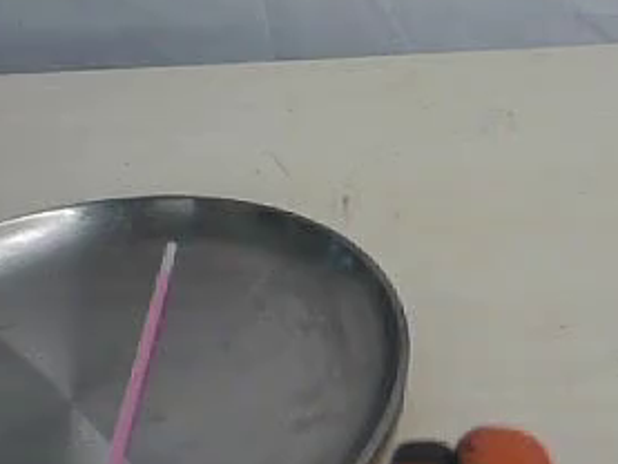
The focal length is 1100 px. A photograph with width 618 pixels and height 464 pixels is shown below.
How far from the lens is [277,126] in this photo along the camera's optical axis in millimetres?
653

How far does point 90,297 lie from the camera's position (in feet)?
1.656

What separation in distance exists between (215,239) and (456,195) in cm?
12.5

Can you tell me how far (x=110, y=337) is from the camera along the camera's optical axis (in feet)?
1.575

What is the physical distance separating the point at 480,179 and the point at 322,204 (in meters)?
0.084

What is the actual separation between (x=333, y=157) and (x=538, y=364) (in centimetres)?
21.4

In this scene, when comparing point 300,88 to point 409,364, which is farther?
point 300,88

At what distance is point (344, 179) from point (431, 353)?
6.38 inches

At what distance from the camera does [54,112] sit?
2.295 feet

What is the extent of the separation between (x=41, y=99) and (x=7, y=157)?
0.079 meters

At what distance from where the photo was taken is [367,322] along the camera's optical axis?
454 mm

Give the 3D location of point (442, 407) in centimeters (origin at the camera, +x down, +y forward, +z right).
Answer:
(6.8, 42.1, 5.1)

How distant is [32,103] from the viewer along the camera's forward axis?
716mm

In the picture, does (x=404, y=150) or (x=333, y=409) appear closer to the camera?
(x=333, y=409)

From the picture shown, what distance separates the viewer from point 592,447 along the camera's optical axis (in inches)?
15.50

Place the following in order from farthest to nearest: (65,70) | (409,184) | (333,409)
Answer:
(65,70), (409,184), (333,409)

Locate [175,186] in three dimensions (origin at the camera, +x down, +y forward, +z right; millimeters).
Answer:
(-25, 601, -71)

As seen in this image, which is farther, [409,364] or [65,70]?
[65,70]

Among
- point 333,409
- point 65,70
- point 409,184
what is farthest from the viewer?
point 65,70

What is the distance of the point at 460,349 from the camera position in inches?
17.76

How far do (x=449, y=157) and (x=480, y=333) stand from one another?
0.162 m

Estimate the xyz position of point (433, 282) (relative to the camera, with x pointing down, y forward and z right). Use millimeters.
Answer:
(23, 494, 56)

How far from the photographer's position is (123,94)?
0.714 meters
